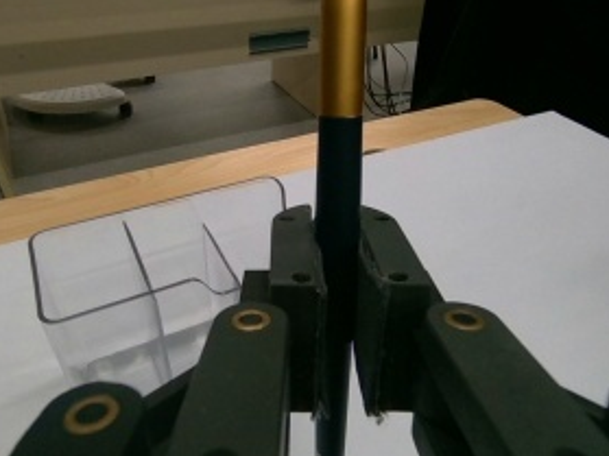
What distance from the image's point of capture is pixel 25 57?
3.799 ft

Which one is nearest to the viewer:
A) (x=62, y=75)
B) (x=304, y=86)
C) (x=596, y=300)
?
(x=596, y=300)

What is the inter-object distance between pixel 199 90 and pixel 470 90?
112.6 cm

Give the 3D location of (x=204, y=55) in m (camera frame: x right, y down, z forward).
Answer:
(-0.305, -0.523, 1.409)

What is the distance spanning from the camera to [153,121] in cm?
178.2

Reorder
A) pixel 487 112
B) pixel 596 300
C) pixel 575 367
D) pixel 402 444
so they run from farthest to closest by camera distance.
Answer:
pixel 487 112
pixel 596 300
pixel 575 367
pixel 402 444

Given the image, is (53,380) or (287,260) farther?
(53,380)

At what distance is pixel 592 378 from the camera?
0.971 ft

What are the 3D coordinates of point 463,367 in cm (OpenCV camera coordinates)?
(2.0, 1.8, 6.2)

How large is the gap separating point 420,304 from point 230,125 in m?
1.780

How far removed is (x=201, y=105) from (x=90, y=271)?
1783mm

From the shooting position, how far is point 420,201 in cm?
43.1

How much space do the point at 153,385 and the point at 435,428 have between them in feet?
0.613

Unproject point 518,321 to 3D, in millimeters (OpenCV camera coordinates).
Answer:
(144, 63, 328)

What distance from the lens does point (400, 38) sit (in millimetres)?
1749

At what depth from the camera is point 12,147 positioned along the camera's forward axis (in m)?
1.582

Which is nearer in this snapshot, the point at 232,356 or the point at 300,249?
the point at 232,356

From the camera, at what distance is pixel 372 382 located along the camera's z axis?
0.274ft

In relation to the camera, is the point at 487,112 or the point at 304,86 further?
the point at 304,86

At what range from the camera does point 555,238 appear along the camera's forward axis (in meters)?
0.402

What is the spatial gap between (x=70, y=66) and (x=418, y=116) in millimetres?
1029

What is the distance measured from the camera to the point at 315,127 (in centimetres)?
181.5

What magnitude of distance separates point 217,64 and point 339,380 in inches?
58.49
